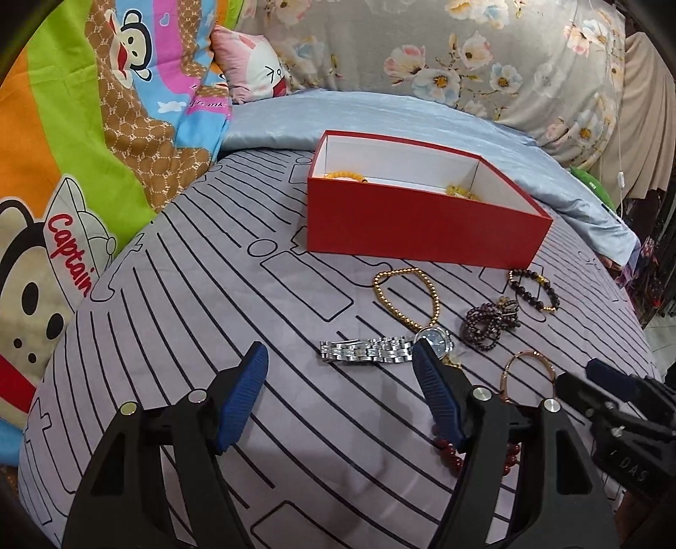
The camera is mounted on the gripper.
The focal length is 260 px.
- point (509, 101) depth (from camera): 816 millimetres
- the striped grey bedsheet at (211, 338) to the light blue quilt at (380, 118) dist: 637 millimetres
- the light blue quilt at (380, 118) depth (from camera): 571 millimetres
